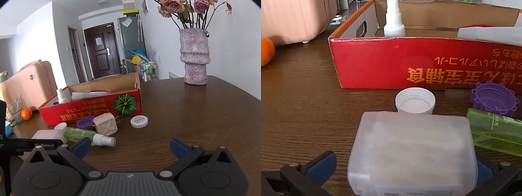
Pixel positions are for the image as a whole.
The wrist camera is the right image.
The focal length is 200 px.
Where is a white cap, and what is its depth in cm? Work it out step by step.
Pixel: (414, 101)
Opposite edges: (395, 100), (435, 101)
Apparent span = √((435 - 395)² + (101 - 100)²) = 40 px
Physical span ≈ 4.2 cm
Depth = focal length × physical span / apparent span = 200 × 4.2 / 40 = 21.0 cm
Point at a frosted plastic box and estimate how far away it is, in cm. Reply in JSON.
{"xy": [412, 155], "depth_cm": 12.1}
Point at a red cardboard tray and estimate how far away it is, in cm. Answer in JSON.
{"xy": [454, 65], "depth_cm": 21.0}
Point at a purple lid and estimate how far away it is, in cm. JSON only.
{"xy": [494, 99], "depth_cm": 19.4}
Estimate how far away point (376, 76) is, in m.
0.232
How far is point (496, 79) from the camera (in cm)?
21.6
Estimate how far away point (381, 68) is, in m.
0.222
